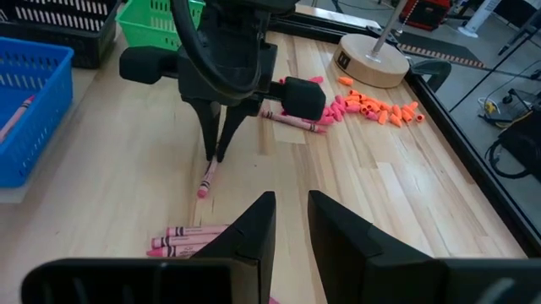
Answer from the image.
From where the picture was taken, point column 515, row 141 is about 1.824 m away.
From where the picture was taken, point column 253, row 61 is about 0.197 m away.
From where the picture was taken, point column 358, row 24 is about 0.645 m away.
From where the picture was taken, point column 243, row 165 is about 0.311 m away.
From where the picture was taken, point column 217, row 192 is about 0.280 m away.
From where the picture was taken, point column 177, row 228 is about 0.239 m away.
